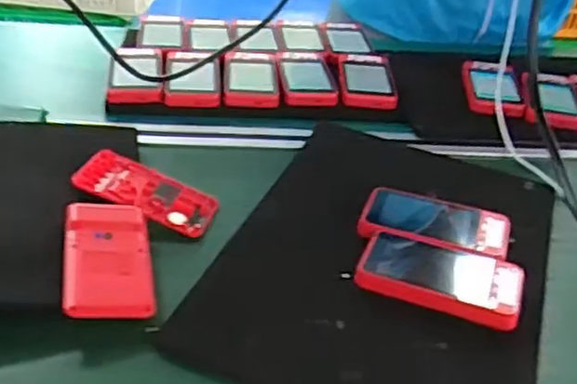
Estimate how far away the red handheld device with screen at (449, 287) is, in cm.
52.4
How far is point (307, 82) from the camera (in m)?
0.830
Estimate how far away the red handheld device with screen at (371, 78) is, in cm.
84.6
